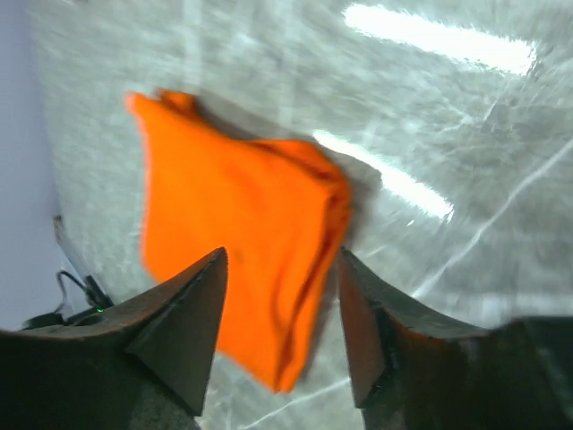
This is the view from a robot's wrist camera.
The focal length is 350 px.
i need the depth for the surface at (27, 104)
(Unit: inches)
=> 25.2 in
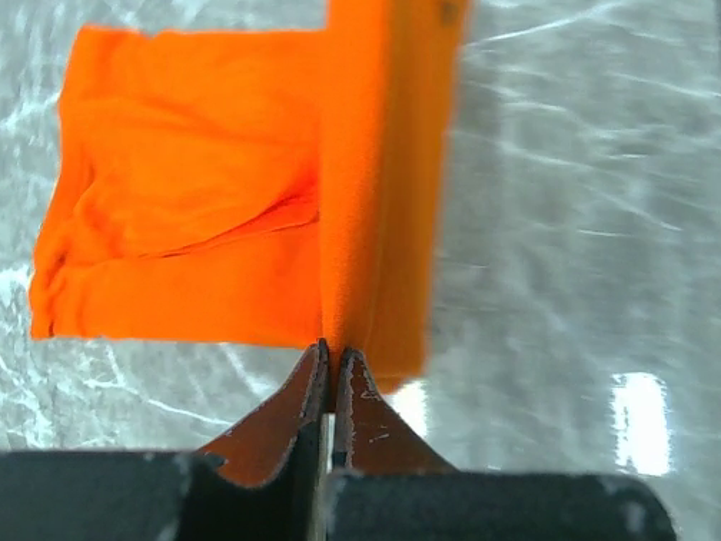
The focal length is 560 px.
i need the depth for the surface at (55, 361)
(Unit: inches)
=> 14.4 in
